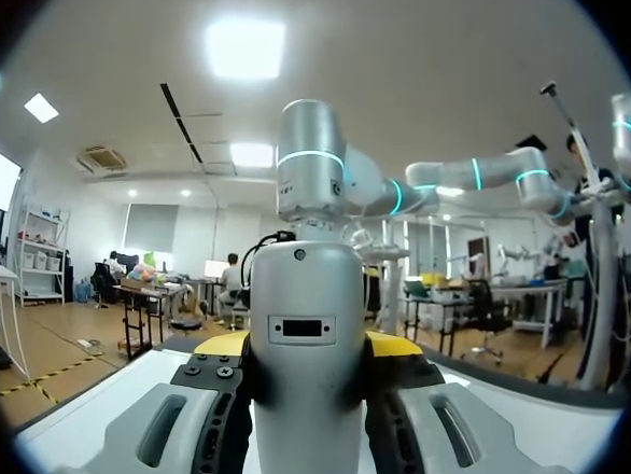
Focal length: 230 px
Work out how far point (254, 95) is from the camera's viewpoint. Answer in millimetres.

Approximately 1914 mm.

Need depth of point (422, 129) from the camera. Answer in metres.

About 2.344 m.

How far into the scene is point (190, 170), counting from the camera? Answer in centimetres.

Around 342.9 cm.

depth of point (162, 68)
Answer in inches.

Around 50.3 in.

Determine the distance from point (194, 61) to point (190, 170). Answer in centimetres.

Roughly 241.1 cm.

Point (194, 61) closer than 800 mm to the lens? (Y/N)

N

